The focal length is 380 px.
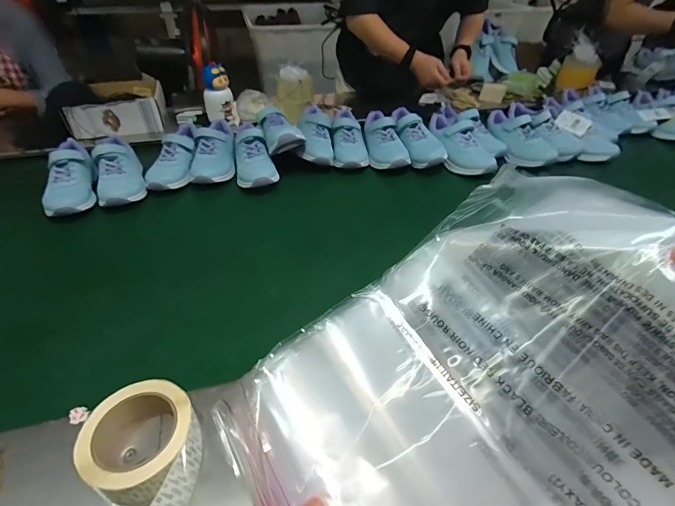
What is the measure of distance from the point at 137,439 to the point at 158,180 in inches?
22.89

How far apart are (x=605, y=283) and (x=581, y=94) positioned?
1242mm

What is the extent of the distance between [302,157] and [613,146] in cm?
76.4

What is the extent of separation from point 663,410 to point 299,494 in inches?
10.46

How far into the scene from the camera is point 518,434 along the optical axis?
0.976ft

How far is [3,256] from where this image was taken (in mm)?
668

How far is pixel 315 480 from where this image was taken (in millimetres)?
308

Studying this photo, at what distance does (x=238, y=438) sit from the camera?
1.127ft

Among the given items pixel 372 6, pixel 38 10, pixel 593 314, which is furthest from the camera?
pixel 38 10

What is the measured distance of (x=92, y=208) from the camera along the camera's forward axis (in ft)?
2.55

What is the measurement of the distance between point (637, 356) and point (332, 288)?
0.71 m

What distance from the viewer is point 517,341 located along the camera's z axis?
31.2 cm

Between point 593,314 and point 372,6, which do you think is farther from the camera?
point 372,6

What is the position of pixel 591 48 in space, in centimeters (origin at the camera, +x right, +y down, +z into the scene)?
(83.3, -67.3, 125.1)

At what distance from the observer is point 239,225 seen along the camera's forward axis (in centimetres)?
88.7

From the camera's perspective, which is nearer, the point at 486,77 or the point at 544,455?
the point at 544,455

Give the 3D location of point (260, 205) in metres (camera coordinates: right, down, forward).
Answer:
(-0.185, -0.113, 0.907)

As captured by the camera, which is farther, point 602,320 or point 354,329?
point 354,329

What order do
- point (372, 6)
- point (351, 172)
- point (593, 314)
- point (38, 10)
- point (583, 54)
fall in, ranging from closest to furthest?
1. point (593, 314)
2. point (351, 172)
3. point (372, 6)
4. point (583, 54)
5. point (38, 10)

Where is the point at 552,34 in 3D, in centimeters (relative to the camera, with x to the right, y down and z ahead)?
(89.4, -91.2, 158.7)

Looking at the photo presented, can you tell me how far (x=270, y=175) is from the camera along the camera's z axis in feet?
2.83

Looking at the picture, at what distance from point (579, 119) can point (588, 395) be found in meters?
0.97

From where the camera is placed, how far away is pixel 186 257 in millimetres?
810
